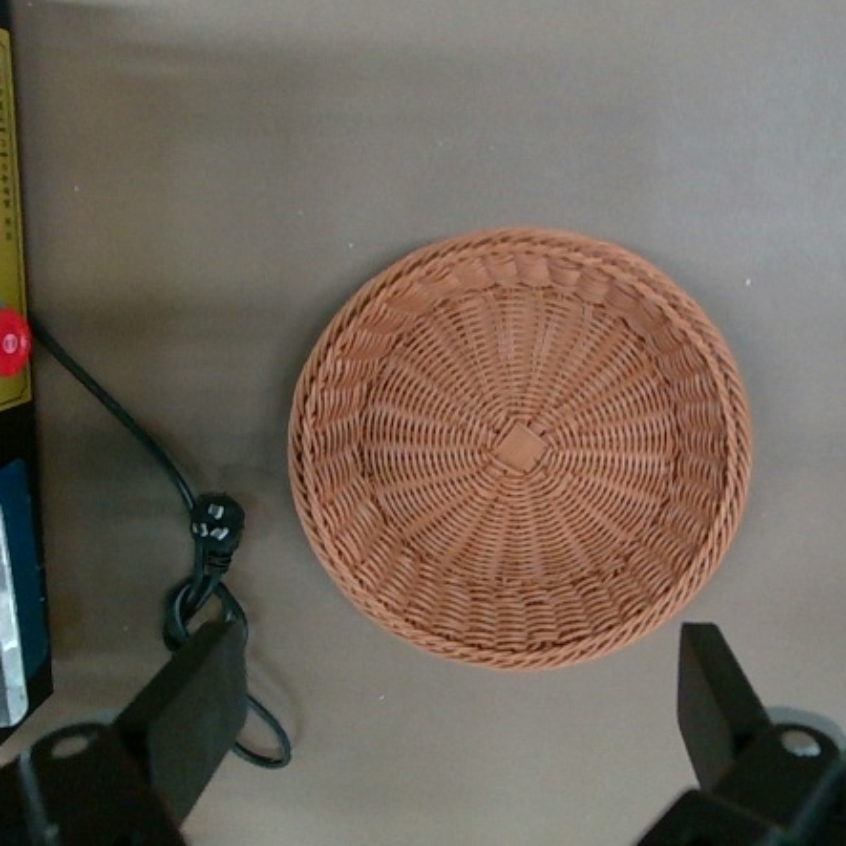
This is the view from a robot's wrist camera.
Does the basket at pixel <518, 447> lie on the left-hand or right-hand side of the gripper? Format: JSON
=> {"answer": "right"}
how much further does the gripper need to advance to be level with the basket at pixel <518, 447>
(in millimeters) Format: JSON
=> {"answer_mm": 346}
